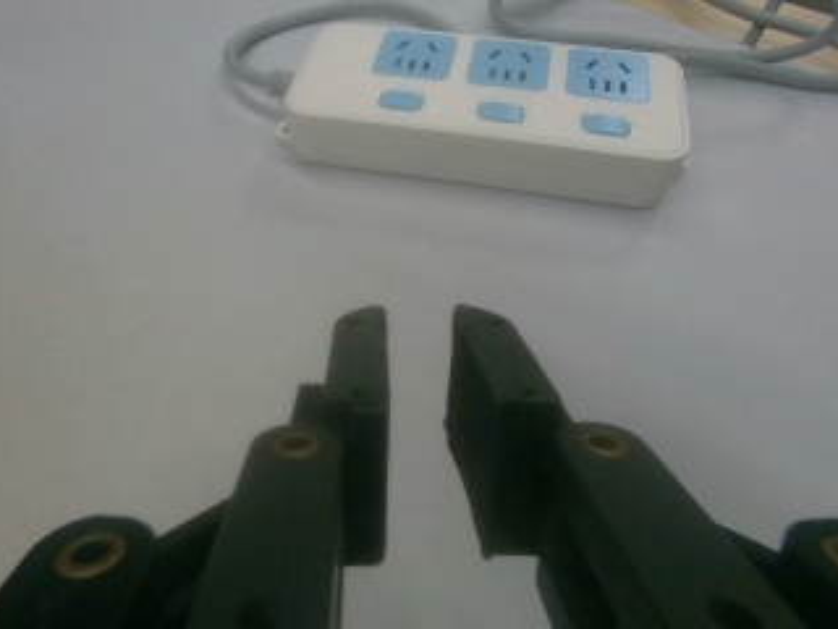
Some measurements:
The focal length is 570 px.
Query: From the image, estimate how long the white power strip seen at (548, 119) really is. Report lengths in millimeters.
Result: 163
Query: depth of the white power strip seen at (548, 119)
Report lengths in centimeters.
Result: 23.0
